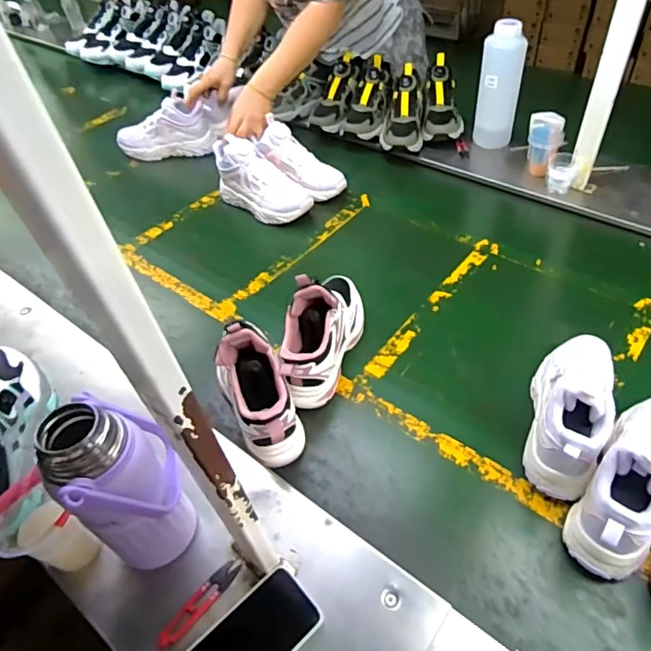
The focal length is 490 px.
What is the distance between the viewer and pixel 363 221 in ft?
3.774

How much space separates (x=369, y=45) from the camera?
133.2cm

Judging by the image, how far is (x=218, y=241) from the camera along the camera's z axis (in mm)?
1122

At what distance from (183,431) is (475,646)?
1.279ft

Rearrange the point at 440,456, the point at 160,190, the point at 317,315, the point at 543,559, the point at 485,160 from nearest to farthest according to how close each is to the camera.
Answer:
1. the point at 543,559
2. the point at 440,456
3. the point at 317,315
4. the point at 485,160
5. the point at 160,190

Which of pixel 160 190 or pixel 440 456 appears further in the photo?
pixel 160 190

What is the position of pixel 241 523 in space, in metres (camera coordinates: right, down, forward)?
(-0.073, 0.178, 0.443)

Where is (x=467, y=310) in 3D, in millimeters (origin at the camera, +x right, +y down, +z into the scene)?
(254, -25, 847)

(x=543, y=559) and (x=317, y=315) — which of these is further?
(x=317, y=315)

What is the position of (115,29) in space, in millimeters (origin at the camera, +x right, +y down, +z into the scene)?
(-773, -1103, 1933)

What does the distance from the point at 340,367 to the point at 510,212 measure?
0.758 m

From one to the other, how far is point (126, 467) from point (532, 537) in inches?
18.18

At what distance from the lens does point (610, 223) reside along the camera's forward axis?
1.000 meters

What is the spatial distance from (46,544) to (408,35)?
1401 millimetres

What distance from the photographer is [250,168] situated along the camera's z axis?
1.081 metres

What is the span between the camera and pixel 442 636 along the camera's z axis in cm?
49.3

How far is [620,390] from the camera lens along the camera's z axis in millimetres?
697

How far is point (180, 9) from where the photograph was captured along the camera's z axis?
1.797 meters

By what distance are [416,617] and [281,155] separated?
3.117ft

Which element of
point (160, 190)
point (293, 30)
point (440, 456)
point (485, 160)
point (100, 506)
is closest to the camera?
point (100, 506)

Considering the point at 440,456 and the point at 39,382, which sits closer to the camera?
the point at 440,456

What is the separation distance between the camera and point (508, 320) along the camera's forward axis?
825 mm

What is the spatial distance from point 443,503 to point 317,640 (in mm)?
214
